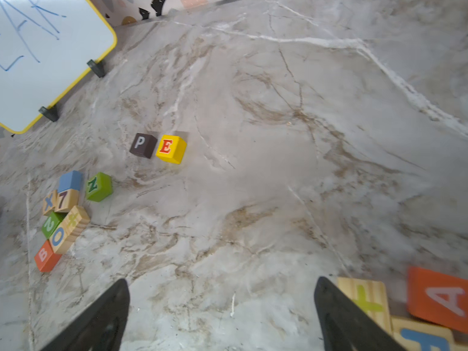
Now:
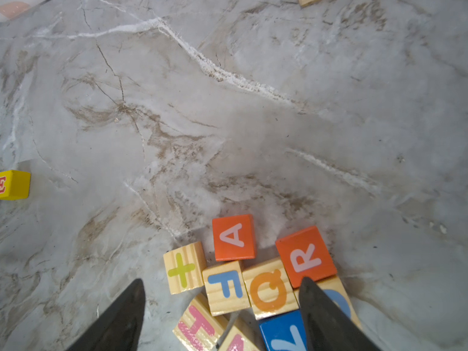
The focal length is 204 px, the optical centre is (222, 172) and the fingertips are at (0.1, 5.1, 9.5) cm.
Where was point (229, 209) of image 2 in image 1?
[426, 262]
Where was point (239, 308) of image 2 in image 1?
out of view
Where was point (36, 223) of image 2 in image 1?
[183, 189]
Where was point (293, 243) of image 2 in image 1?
out of view
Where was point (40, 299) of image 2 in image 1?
[174, 259]
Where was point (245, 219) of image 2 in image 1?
out of view
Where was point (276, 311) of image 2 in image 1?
out of view
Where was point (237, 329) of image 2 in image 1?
out of view
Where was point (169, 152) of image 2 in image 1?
[350, 173]
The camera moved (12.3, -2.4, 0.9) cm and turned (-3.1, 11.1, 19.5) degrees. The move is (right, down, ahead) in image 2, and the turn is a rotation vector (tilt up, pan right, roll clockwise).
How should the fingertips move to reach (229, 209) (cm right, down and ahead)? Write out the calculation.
Match in image 1: (426, 262)
Lens distortion: small
Corrected for the turn = (426, 262) rotated by (3.1, -11.1, -19.5) degrees = (370, 182)
Disparity in x = 370 - 229 = 141 px
Pixels from centre = 370 - 222 = 148 px
Depth = (focal length * move right - pixels from centre * move ahead) / disparity = (204 * 12.3 - 148 * 0.9) / 141 = (2509.2 - 133.2) / 141 = 2376 / 141 = 16.9 cm
Right of the camera ~ 0.6 cm
Down from the camera ~ 2.9 cm
Offset = (right, down, depth) - fingertips = (0.6, 2.9, 16.9) - (0.1, 5.1, 9.5) = (0.5, -2.2, 7.4) cm
Is that point where the fingertips would close? no
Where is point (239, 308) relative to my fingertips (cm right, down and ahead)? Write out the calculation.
Match in image 1: out of view, so can't triangulate
Estimated depth ~ 14.1 cm
Right of the camera ~ 1.2 cm
Down from the camera ~ 8.8 cm
Offset = (right, down, depth) - fingertips = (1.2, 8.8, 14.1) - (0.1, 5.1, 9.5) = (1.1, 3.7, 4.6) cm
Is that point where the fingertips would close? no
